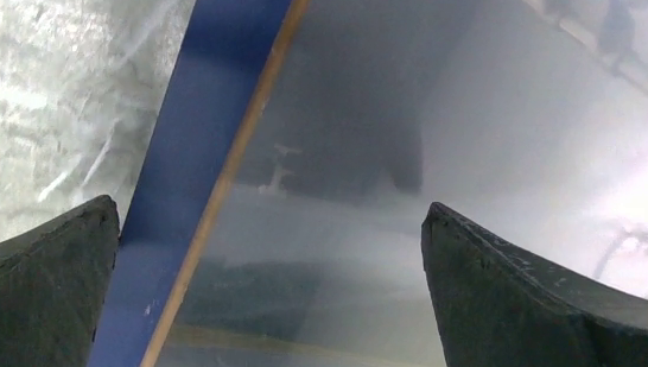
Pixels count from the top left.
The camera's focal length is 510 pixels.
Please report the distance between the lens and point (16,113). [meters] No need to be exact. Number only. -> 0.14
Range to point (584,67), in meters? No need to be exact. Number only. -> 0.14
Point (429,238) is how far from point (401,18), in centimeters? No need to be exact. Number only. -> 6
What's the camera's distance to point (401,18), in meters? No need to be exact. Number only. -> 0.13
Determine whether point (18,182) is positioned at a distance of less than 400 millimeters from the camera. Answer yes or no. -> Yes.
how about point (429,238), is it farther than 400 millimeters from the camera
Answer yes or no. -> No.
